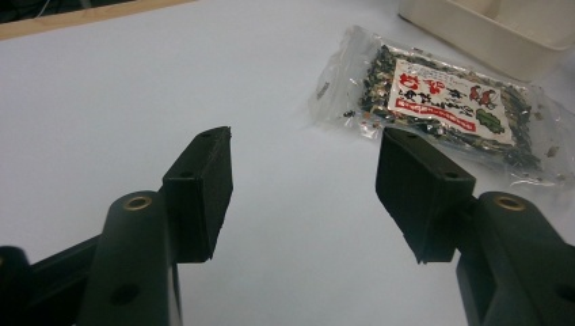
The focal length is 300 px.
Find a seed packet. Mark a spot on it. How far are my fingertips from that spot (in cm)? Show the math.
Where the fingertips would meet: at (300, 150), depth ≈ 10.8 cm
Seed packet: at (486, 116), depth ≈ 29.2 cm
Forward = object depth − fingertip depth = 29.2 − 10.8 = 18.4 cm
Right of the fingertips ≈ 19.4 cm
Down from the fingertips ≈ -4.2 cm
Straight-line distance = √(forward² + right² + down²) = √(18.4² + 19.4² + (-4.2)²) = 27.1 cm
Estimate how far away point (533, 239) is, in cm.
6.1
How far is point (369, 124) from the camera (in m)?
0.272
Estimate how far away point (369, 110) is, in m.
0.280
